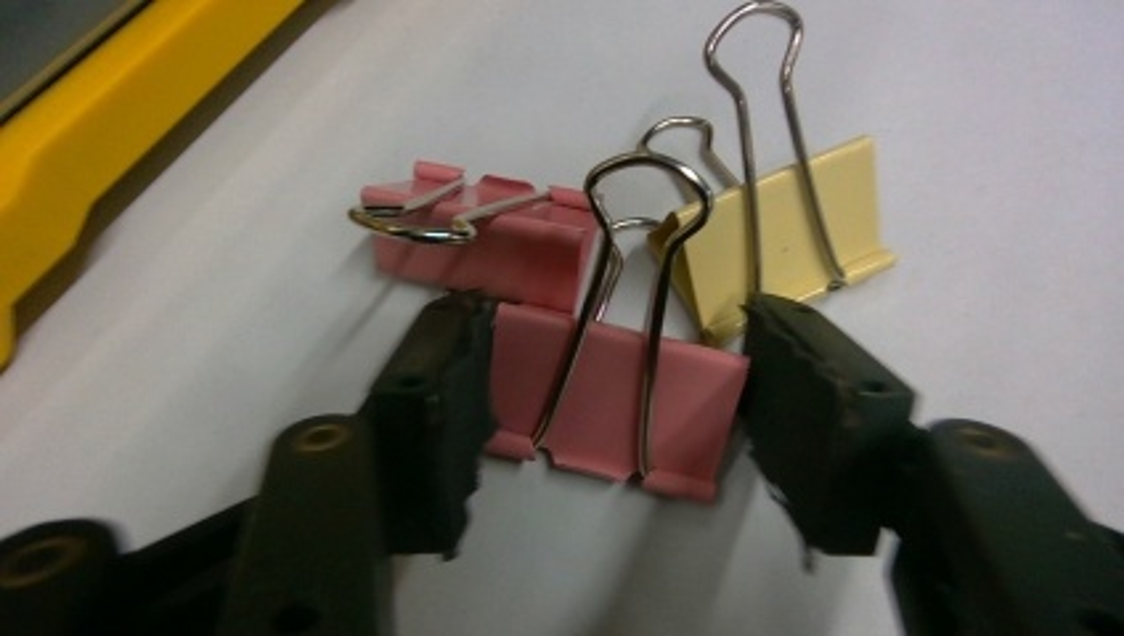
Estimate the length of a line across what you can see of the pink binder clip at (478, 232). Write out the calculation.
Actual size ≈ 3.8 cm
Edge pixels: (357, 208), (586, 254)
Apparent size = √((586 − 357)² + (254 − 208)²) = 234 px
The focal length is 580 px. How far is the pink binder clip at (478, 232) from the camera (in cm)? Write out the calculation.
Distance from the camera = focal length × actual size / apparent size = 580 × 3.8 / 234 = 9.4 cm
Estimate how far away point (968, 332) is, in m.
0.112
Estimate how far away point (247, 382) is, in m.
0.109
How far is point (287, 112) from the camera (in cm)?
13.6
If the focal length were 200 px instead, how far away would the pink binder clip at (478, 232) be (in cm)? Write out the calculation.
Distance from the camera = focal length × actual size / apparent size = 200 × 3.8 / 234 = 3.2 cm
